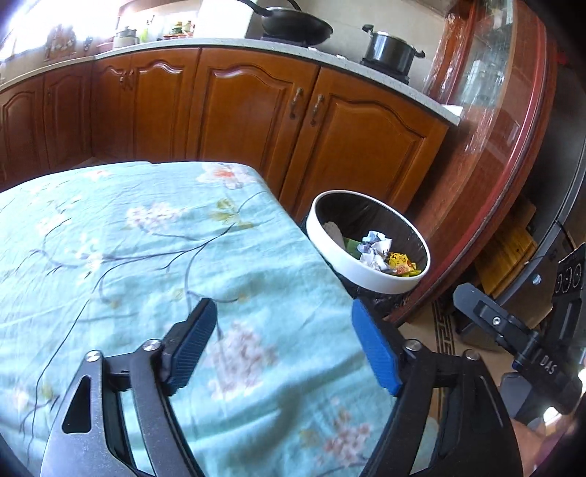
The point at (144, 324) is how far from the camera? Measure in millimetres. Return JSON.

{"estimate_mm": 151}

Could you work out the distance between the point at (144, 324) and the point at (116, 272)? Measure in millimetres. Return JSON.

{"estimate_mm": 65}

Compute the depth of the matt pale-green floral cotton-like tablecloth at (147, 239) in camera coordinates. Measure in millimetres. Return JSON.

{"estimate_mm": 217}

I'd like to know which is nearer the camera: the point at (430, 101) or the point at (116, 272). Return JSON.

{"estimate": "point at (116, 272)"}

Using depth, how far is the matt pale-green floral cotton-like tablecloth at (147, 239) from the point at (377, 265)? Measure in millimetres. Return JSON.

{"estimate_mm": 282}

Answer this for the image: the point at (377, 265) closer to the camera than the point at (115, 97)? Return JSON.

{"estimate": true}

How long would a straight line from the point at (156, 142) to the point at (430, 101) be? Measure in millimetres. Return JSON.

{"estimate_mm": 1111}

